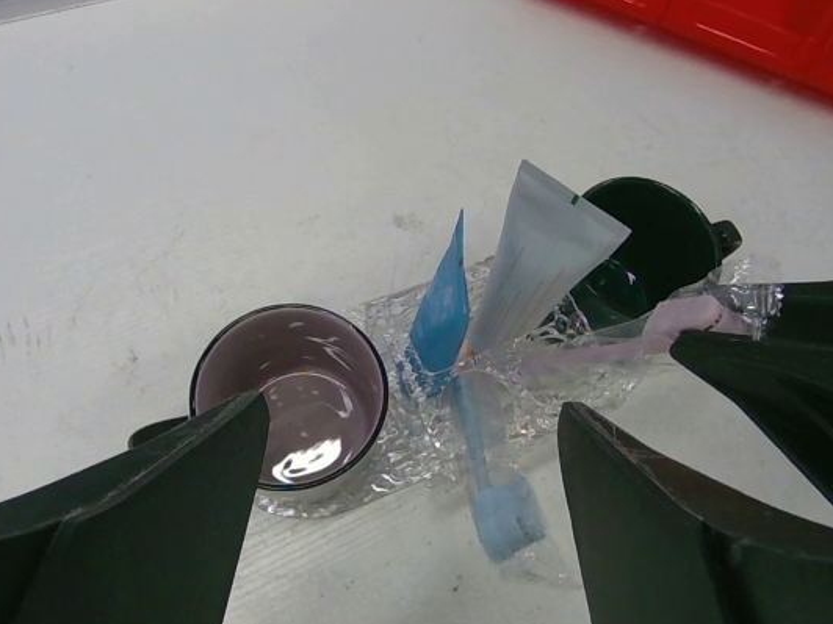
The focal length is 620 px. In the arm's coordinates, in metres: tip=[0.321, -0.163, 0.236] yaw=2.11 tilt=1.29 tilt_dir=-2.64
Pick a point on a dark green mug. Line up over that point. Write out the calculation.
Dark green mug: pixel (672, 249)
Going straight down, the gripper lands at: (375, 519)
Offset right in the image ≈ 0.168 m
Offset up in the image ≈ 0.155 m
Image right, in the arm's axes = (cos(yaw), sin(yaw)) = (cos(2.11), sin(2.11)) = (-0.513, 0.858)
Image up, in the arm's axes = (-sin(yaw), cos(yaw)) = (-0.858, -0.513)
Move = offset right * image right + offset up * image up = 0.168 * (-0.513, 0.858) + 0.155 * (-0.858, -0.513) = (-0.219, 0.065) m
New position = tip + move = (0.321, -0.163) + (-0.219, 0.065) = (0.102, -0.098) m
Distance to move = sqrt((-0.219)^2 + 0.065^2) = 0.228 m
Lined up before the move (within 0.02 m)? 0.228 >= 0.02, so no
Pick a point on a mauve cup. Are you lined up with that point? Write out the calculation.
Mauve cup: pixel (317, 369)
Going straight down, the gripper lands at: (375, 519)
Offset right in the image ≈ -0.038 m
Offset up in the image ≈ 0.080 m
Image right, in the arm's axes = (cos(yaw), sin(yaw)) = (cos(2.11), sin(2.11)) = (-0.513, 0.858)
Image up, in the arm's axes = (-sin(yaw), cos(yaw)) = (-0.858, -0.513)
Move = offset right * image right + offset up * image up = -0.038 * (-0.513, 0.858) + 0.080 * (-0.858, -0.513) = (-0.049, -0.074) m
New position = tip + move = (0.321, -0.163) + (-0.049, -0.074) = (0.272, -0.237) m
Distance to move = sqrt((-0.049)^2 + (-0.074)^2) = 0.089 m
Lined up (within 0.02 m)? 0.089 >= 0.02, so no
